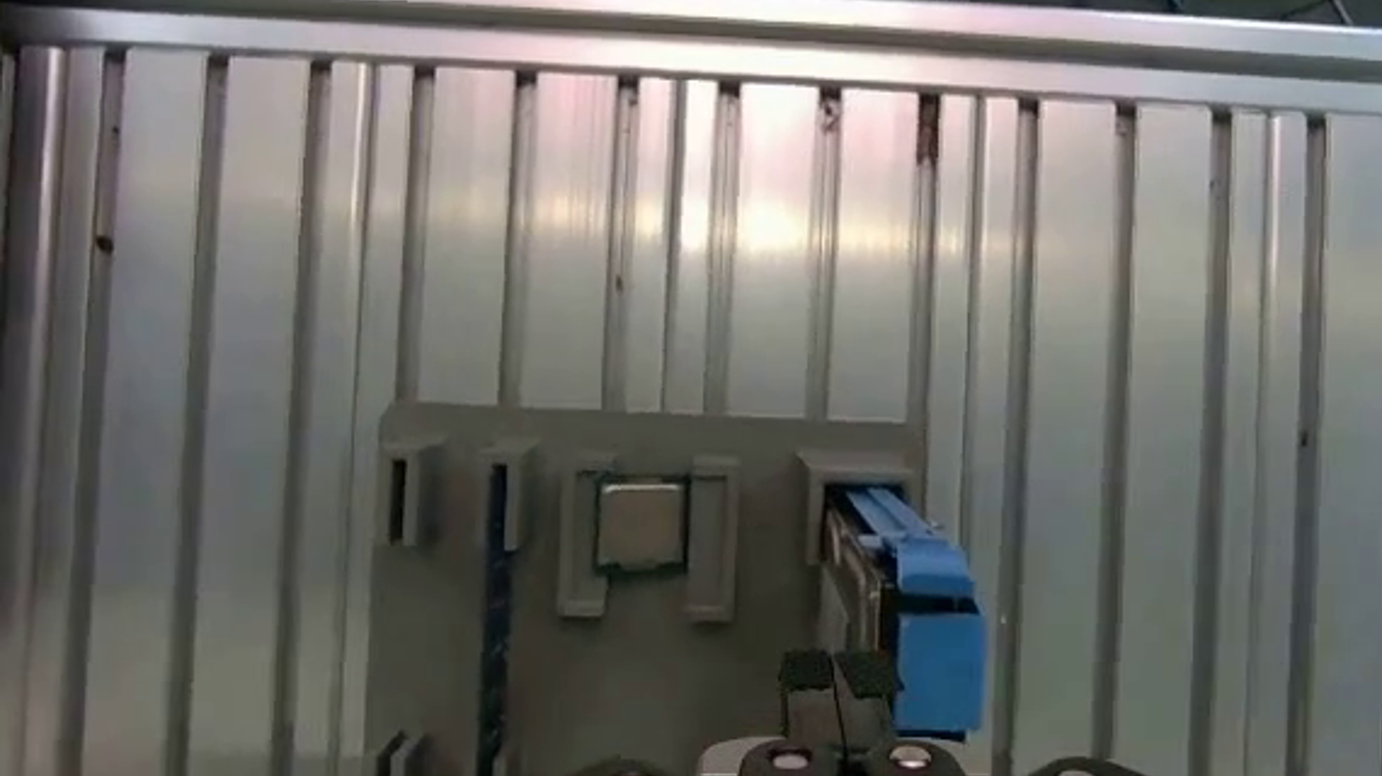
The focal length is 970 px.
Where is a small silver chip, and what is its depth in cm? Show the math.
Position in the image: (643, 508)
Endpoints: (640, 481), (640, 571)
Size in the image = 571 - 481 = 90 px
Real size ≈ 3.3 cm
Distance = focal length * real size / size in the image = 970 * 3.3 / 90 = 35.6 cm
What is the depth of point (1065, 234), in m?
0.385
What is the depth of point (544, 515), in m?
0.361
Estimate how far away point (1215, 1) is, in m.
1.264
